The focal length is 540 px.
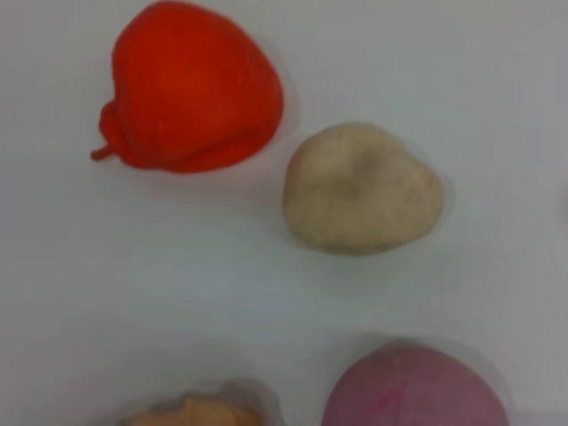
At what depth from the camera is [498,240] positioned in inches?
9.20

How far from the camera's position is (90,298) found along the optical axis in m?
0.271

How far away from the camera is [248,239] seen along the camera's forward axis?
26.2 centimetres

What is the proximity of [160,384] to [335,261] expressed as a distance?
98mm

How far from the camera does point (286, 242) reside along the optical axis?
25.7cm

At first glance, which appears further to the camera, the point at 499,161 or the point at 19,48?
the point at 19,48

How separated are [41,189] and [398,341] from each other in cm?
21.0

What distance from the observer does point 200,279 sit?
26.1 cm

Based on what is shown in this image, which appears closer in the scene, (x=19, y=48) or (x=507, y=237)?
(x=507, y=237)

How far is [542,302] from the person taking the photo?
0.726 feet

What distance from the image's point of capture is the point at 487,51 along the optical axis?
0.872 feet

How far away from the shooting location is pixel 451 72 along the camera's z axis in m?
0.266

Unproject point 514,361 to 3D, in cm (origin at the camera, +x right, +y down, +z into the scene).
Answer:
(8.9, 5.9, 21.6)

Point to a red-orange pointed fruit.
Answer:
[192,89]

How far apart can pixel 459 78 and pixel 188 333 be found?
0.587ft

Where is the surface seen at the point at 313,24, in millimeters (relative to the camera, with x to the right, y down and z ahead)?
(13, -104, 297)

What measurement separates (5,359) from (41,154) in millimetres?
114
